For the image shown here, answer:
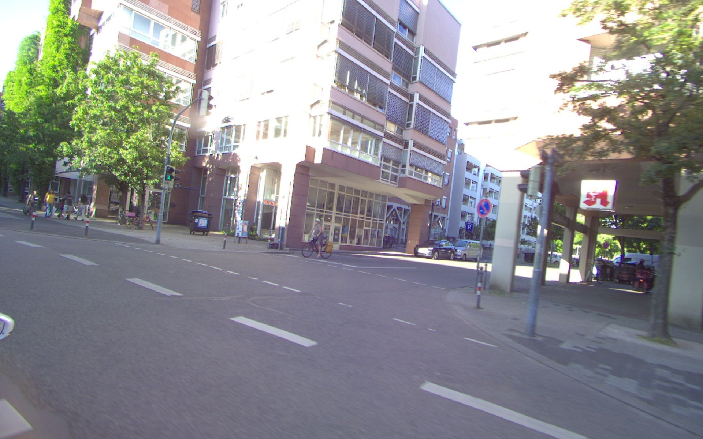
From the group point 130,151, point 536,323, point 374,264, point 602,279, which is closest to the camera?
point 536,323

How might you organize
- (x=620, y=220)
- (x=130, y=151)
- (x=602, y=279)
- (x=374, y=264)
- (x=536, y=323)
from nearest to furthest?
(x=536, y=323) < (x=374, y=264) < (x=130, y=151) < (x=602, y=279) < (x=620, y=220)

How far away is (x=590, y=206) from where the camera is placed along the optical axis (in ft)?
40.5

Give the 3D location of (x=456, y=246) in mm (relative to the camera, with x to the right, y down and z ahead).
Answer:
(9633, 1525, 33750)

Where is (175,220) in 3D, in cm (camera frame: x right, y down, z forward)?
(-1498, -74, 3054)

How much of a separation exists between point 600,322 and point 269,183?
21.7m

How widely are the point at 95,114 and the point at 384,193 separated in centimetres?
2132

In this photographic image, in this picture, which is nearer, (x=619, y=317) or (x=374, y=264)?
(x=619, y=317)

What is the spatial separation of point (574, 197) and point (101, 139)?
24854 millimetres

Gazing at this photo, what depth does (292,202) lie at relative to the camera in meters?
21.6

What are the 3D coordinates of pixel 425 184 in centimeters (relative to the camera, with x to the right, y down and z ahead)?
(594, -349, 2954)

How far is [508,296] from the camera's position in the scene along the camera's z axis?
12.0 meters

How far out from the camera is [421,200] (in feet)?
105

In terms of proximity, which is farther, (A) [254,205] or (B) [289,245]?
(A) [254,205]

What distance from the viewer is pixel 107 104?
837 inches

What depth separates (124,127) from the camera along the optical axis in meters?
21.7

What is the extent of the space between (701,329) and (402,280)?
26.6 ft

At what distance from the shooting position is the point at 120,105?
21307 millimetres

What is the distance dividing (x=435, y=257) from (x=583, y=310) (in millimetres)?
18383

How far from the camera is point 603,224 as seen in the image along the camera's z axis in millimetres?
29517

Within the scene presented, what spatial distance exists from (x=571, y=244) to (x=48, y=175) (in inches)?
1431

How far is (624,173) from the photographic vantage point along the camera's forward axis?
13650 millimetres
